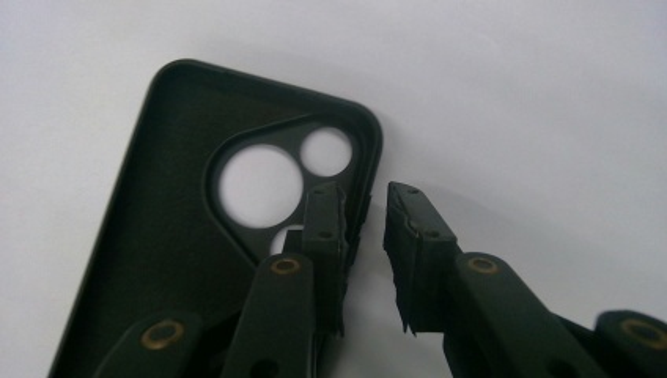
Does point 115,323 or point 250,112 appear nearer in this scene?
point 115,323

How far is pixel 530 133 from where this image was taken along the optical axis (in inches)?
4.80

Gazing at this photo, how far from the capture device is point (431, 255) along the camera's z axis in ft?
0.222

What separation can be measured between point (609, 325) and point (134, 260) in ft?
0.390

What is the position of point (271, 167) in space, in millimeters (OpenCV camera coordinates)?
(-21, -7, 120)

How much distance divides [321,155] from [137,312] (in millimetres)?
75

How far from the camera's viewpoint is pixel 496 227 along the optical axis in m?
0.118

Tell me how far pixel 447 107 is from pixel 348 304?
0.254 feet

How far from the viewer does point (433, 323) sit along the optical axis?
68 mm

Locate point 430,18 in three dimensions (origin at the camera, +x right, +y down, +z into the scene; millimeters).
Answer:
(37, -64, 127)

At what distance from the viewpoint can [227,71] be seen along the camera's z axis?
0.392ft

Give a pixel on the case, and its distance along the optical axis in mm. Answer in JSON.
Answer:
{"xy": [181, 229], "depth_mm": 116}

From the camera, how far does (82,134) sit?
0.121 m

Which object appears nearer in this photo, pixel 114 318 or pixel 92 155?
pixel 114 318

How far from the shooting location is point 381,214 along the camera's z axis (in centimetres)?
11.7

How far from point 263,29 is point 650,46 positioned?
14.3cm

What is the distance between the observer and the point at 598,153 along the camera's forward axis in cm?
12.1
